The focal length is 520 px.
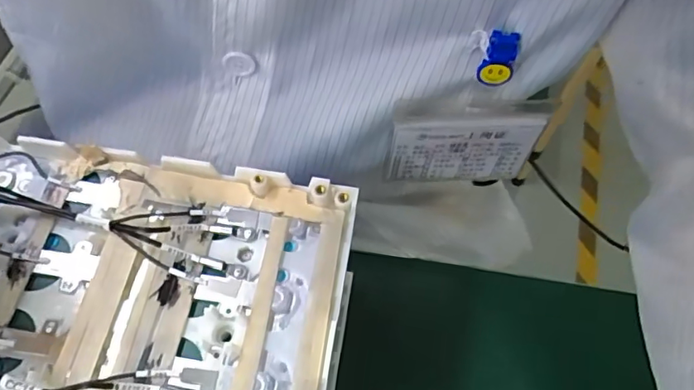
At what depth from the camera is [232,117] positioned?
0.341 meters

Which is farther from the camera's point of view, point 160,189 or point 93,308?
point 160,189

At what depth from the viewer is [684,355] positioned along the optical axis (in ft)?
0.867

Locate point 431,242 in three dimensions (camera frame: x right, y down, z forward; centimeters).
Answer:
(7.2, 4.1, 45.1)

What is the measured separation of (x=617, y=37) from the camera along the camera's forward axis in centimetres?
24.9

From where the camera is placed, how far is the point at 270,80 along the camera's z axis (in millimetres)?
326

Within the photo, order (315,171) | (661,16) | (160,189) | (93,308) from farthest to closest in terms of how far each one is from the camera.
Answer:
(315,171)
(160,189)
(93,308)
(661,16)

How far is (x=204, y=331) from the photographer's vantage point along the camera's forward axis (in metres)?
0.254

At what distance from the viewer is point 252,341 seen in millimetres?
250

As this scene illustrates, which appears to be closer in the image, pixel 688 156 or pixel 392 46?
pixel 688 156

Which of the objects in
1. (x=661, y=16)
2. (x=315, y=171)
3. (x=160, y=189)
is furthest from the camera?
(x=315, y=171)

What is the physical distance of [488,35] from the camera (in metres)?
0.270

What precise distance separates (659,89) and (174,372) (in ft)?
0.835

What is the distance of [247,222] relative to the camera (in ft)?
0.923

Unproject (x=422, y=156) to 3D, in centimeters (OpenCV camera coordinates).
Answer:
(5.0, -2.6, 34.2)

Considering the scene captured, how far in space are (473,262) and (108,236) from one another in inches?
11.50

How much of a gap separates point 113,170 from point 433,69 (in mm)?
190

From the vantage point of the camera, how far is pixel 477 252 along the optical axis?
450mm

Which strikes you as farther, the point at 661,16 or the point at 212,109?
the point at 212,109

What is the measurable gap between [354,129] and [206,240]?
4.34 inches

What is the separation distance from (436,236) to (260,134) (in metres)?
0.192

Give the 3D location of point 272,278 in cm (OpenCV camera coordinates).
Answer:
(-3.8, 4.3, 26.5)
